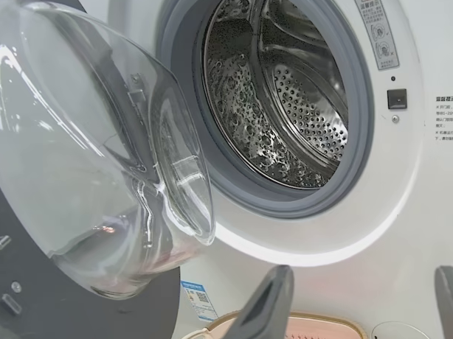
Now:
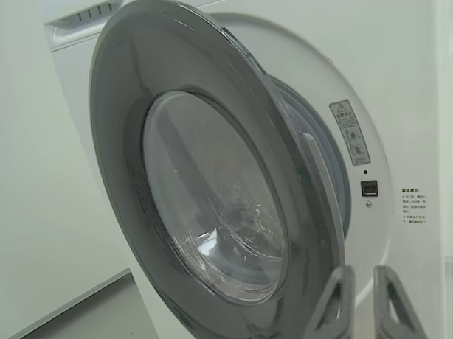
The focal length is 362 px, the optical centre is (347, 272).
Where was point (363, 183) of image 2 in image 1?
[389, 93]
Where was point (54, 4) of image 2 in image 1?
out of view
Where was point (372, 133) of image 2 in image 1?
[403, 27]
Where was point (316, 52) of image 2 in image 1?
out of view
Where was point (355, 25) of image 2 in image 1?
out of view
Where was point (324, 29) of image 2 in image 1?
out of view
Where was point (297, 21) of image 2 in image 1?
out of view
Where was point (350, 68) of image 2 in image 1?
out of view
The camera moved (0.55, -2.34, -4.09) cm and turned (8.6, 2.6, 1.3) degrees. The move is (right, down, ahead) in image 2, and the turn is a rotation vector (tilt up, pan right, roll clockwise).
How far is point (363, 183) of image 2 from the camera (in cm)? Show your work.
Match in image 1: (389, 93)
Lens distortion: small
Corrected for the turn = (389, 93) rotated by (-8.6, -2.6, -1.3) degrees = (367, 156)
Parallax in y = 156 - 183 = -27 px
Pixels from centre = 156 - 272 = -116 px
Depth = (focal length * move down - pixels from centre * move ahead) / parallax = (362 * (-2.34) - (-116) * (-4.09)) / (-27) = (-847.08 - 474.44) / (-27) = -1321.52 / (-27) = 48.9 cm
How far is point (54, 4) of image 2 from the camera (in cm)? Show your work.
Match in image 1: out of view, so can't triangulate
Depth ~ 48.9 cm
